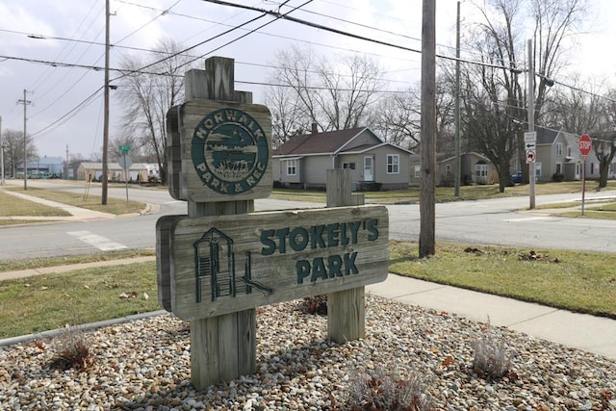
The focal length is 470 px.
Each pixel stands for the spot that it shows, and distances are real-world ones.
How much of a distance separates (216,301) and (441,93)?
44880mm

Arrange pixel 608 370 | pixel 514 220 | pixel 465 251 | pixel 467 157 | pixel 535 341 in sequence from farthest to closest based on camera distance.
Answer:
pixel 467 157
pixel 514 220
pixel 465 251
pixel 535 341
pixel 608 370

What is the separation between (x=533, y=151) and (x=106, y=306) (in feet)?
63.7

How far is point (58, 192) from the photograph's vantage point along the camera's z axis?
1566 inches

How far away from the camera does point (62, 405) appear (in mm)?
3049

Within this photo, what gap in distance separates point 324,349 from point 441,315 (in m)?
1.69

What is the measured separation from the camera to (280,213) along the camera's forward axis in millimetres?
3654

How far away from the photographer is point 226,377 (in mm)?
3389

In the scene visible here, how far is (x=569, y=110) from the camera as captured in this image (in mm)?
48062

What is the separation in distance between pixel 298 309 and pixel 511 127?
37744 mm

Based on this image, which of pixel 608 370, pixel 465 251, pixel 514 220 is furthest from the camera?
pixel 514 220

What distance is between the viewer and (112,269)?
7730 mm

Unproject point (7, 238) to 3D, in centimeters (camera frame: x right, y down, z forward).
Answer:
(-804, 87, 1257)

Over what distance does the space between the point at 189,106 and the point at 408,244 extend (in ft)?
26.1

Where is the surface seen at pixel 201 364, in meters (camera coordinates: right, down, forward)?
(-0.74, 1.11, 3.27)

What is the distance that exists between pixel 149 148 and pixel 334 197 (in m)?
63.6

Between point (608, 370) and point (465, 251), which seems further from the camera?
point (465, 251)

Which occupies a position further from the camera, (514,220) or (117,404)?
(514,220)

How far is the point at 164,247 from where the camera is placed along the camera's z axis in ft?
10.3

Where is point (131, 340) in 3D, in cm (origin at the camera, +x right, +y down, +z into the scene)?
(-163, 124, 433)

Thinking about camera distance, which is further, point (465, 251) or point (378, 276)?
point (465, 251)

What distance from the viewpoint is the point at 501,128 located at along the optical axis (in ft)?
125

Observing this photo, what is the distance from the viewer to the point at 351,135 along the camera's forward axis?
4062 cm
